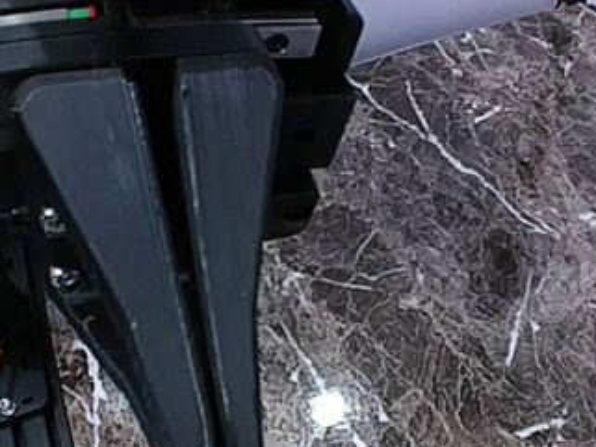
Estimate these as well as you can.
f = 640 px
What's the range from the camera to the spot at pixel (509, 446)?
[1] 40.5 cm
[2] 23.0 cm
[1]
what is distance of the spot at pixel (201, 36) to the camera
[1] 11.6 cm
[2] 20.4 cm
[1]
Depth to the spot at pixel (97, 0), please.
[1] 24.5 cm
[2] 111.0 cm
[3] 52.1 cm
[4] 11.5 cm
[4]
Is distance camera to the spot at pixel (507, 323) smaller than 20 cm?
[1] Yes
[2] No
[2]
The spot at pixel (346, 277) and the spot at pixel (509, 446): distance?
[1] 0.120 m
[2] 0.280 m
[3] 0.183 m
[3]
